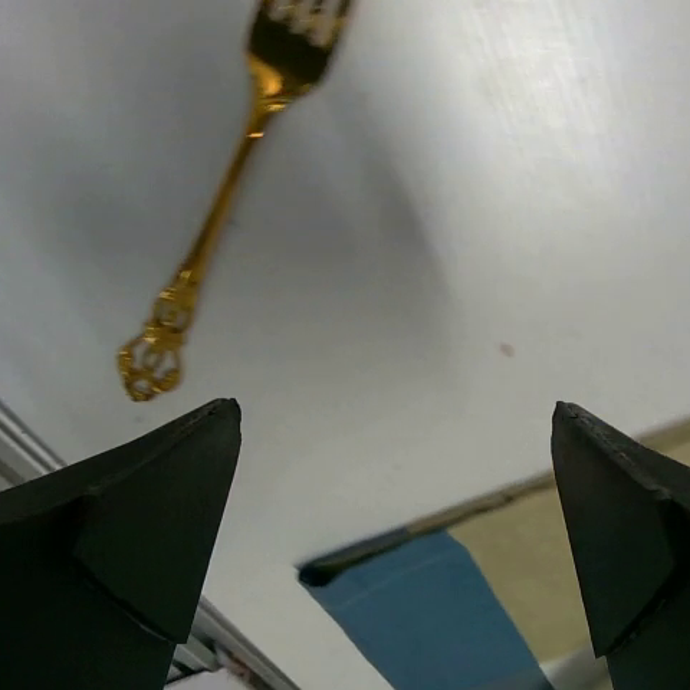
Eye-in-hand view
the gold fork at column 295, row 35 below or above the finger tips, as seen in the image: above
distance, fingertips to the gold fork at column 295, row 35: 12 cm
